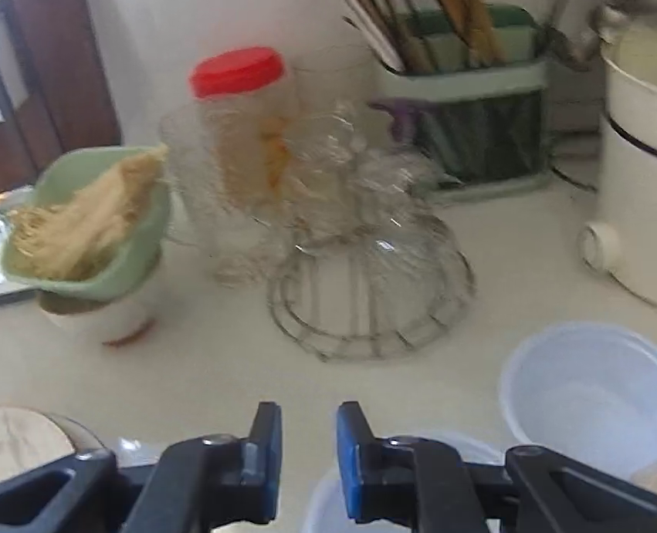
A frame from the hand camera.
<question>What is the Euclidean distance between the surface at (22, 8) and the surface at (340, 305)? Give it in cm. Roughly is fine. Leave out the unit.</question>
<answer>42</answer>
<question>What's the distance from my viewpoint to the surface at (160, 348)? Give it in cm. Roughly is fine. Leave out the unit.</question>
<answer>46</answer>
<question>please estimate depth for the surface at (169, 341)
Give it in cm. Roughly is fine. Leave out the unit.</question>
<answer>47</answer>
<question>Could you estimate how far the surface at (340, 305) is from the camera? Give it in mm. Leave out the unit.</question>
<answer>467</answer>
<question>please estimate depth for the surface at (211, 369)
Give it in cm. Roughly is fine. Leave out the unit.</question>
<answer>43</answer>
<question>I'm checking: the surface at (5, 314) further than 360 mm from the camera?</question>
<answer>Yes.</answer>
